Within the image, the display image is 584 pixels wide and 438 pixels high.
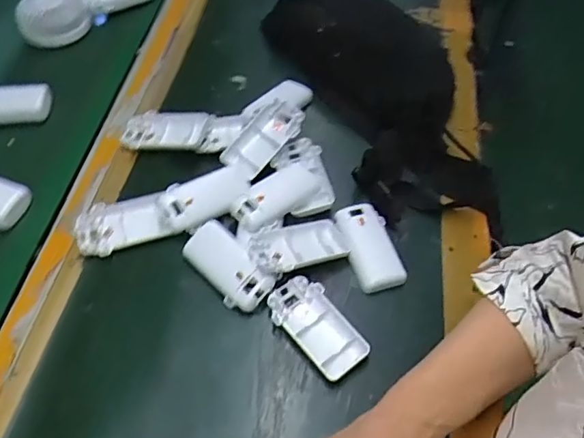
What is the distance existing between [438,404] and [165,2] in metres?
0.687

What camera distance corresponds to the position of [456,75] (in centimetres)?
68.1

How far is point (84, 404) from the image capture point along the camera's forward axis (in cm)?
43.1

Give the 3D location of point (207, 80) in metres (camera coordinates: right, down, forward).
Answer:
(-0.124, -0.203, 0.784)

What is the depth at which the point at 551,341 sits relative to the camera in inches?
15.49

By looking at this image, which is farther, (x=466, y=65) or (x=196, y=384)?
(x=466, y=65)

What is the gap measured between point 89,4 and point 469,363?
735 mm

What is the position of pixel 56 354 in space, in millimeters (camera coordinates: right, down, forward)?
(-200, 115, 451)

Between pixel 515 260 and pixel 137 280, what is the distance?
336mm

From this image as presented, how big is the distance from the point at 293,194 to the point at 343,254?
90mm

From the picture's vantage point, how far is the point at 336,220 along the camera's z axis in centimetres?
54.3

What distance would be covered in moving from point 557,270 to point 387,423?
6.91 inches

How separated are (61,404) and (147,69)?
0.500 m

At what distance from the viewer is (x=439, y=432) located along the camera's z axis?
1.195ft

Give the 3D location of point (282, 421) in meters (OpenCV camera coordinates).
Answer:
(-0.007, 0.163, 0.428)

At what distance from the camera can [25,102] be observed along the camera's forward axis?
631 millimetres

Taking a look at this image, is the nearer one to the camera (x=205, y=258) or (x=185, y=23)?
(x=205, y=258)

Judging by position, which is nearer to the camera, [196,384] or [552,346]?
[552,346]

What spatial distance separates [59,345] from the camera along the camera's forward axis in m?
0.456

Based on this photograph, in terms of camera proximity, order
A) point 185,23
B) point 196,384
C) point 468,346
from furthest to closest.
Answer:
point 185,23
point 196,384
point 468,346

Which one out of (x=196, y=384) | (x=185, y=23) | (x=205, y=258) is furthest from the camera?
(x=185, y=23)

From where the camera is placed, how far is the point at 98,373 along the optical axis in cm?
44.7

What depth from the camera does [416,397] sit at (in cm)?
35.6
